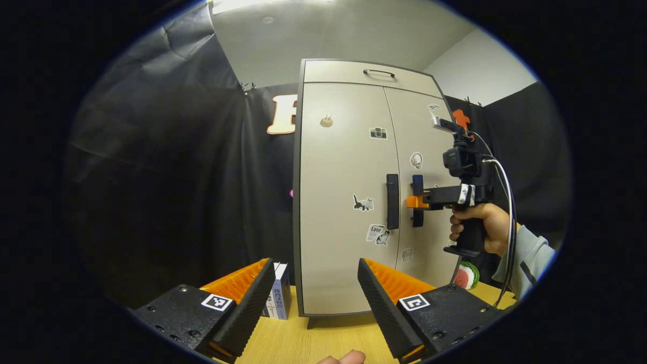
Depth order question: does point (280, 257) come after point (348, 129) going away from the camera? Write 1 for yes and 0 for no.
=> 1
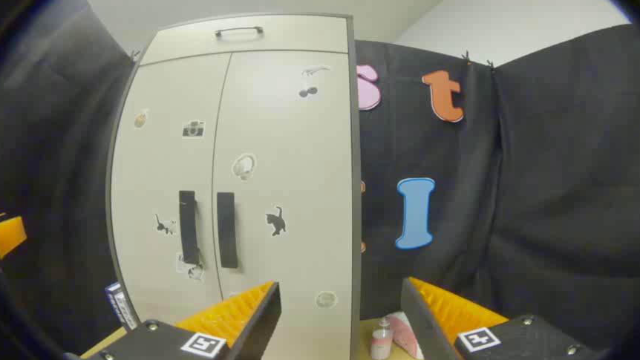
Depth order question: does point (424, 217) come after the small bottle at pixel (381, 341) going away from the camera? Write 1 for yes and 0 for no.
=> 1
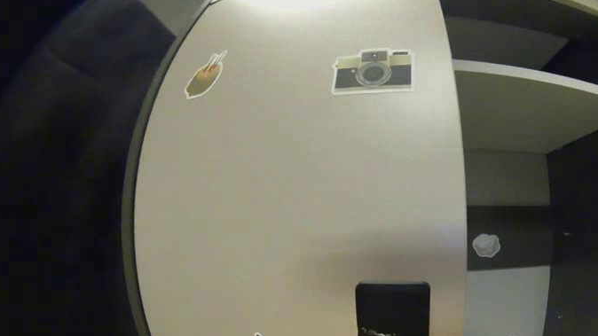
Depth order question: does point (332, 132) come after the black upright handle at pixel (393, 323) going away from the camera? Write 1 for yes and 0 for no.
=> 1
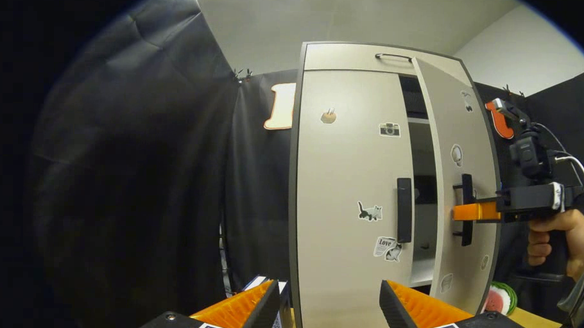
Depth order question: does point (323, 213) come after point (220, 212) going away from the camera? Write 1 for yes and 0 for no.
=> 0
